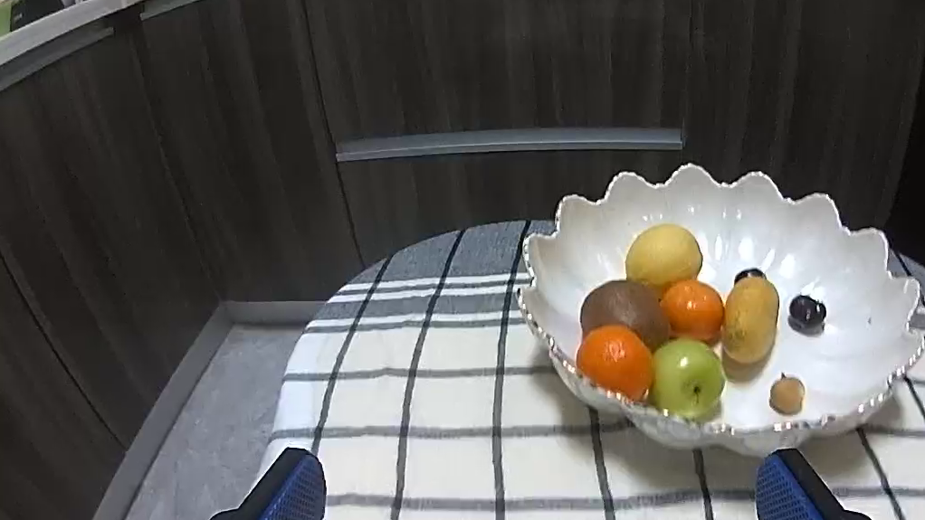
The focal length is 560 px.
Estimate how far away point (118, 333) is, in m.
0.78
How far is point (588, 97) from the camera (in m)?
0.82
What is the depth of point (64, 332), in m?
0.65
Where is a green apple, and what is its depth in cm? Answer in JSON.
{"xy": [688, 377], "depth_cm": 31.7}
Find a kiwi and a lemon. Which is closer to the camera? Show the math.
Kiwi: at (624, 311), depth ≈ 35.1 cm
Lemon: at (662, 255), depth ≈ 39.9 cm
Compare the depths: 35.1 < 39.9
Closer to the camera: kiwi
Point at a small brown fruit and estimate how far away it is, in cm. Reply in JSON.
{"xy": [787, 392], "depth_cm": 32.8}
